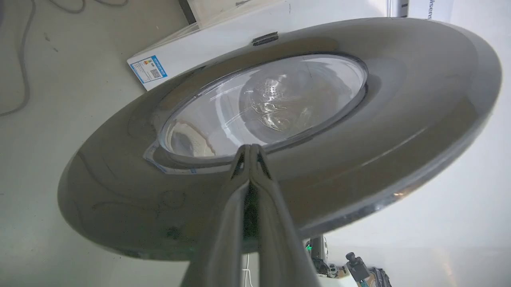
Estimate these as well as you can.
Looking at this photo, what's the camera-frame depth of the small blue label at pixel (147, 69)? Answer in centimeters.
61.9 cm from the camera.
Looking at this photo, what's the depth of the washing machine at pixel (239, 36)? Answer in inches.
19.0 in, roughly.
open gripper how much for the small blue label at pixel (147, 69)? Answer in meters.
0.068 m, roughly.
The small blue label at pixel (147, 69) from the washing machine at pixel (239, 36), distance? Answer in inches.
13.2 in
